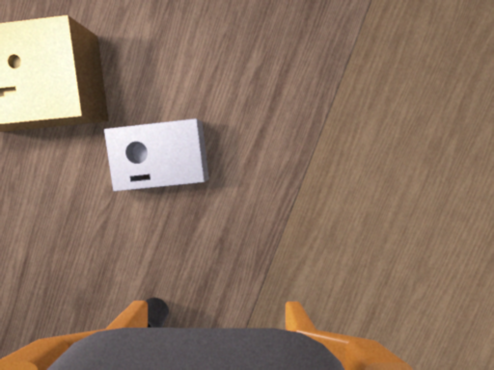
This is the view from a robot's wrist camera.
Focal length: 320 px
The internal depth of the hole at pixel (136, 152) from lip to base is 2.0 cm.
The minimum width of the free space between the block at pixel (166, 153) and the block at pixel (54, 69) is 1.6 cm.
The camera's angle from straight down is 7 deg.
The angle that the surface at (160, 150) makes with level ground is 0 deg.
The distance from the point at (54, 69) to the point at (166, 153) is 14.2 cm.
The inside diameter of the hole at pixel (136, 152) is 2.6 cm.
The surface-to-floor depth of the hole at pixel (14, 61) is 0.8 cm.
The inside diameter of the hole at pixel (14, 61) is 1.5 cm.
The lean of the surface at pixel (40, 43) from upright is 90 deg.
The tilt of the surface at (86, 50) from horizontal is 90 deg.
